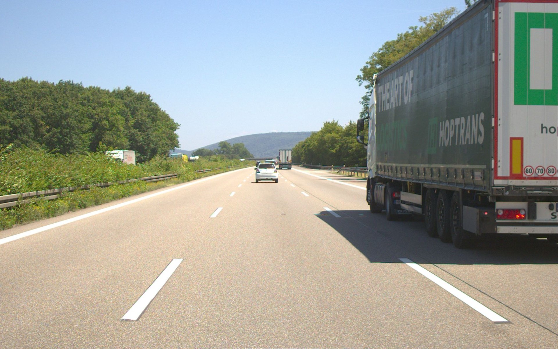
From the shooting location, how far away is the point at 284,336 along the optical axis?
28.9 ft

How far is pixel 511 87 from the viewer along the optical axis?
13.8 m

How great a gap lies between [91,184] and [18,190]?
935 centimetres

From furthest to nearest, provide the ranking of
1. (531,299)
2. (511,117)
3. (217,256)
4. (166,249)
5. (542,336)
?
(166,249) → (217,256) → (511,117) → (531,299) → (542,336)

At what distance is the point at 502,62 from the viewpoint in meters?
14.2

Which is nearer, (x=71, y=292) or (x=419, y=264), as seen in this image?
(x=71, y=292)

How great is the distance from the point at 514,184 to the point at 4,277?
22.9ft

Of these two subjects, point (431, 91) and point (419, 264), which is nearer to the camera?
point (419, 264)

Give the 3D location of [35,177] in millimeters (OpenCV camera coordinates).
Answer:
(-6611, 179, 27241)

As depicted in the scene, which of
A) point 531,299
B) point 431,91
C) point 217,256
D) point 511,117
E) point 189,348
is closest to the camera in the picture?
point 189,348

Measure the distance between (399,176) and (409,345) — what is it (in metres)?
16.7

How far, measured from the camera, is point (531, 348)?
324 inches

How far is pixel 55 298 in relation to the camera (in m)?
11.2

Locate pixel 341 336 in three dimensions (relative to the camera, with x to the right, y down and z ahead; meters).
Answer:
(0.56, 1.45, 8.74)

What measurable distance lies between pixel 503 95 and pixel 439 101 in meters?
5.54

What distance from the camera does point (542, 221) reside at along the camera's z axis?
1351cm

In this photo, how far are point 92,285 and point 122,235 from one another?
8449mm

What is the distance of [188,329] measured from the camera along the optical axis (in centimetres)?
909

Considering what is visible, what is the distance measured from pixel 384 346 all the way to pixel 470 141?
873 centimetres

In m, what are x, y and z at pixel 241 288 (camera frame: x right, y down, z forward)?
(-0.44, 1.42, 12.11)

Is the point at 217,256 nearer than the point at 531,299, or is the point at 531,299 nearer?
the point at 531,299

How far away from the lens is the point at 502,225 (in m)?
14.4

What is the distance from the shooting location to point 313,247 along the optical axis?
1792 cm
